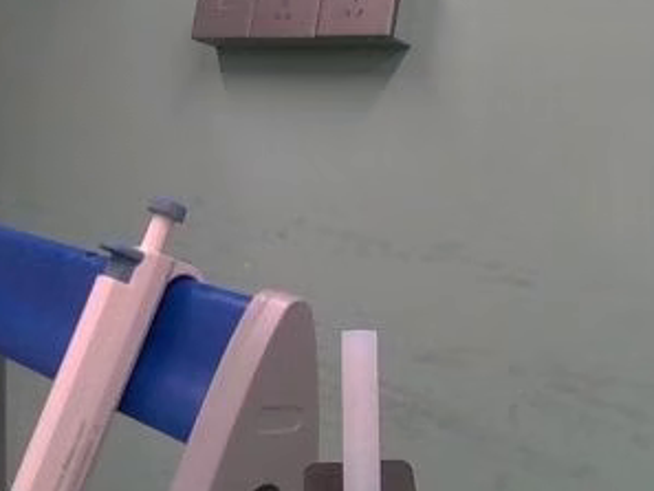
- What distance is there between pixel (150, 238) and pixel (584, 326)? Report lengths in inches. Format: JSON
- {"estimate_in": 16.0}
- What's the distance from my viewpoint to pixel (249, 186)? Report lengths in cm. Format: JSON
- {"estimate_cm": 91.2}
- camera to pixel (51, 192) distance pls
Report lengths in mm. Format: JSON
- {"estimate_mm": 1117}
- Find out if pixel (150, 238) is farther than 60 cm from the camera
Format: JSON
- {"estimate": false}
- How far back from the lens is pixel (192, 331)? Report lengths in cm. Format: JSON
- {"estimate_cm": 40.0}
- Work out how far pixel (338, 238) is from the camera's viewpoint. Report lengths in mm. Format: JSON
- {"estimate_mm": 840}
